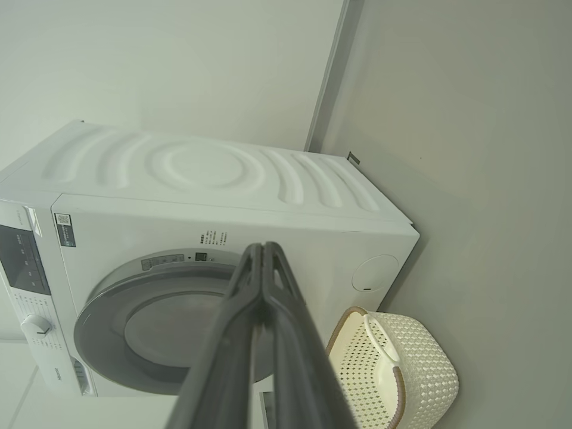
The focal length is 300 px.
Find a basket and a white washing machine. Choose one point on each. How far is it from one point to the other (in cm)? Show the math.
Basket: at (392, 367), depth ≈ 47.5 cm
White washing machine: at (125, 213), depth ≈ 47.1 cm
Difference in the image plane ≈ 49.4 cm
Depth difference = 47.5 - 47.1 = 0.4 cm
Straight-line distance = sqrt(difference in the image plane^2 + depth difference^2) = sqrt(49.4^2 + 0.4^2) = 49.4 cm
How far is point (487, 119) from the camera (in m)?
0.508
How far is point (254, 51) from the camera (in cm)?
94.6
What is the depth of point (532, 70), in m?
0.435
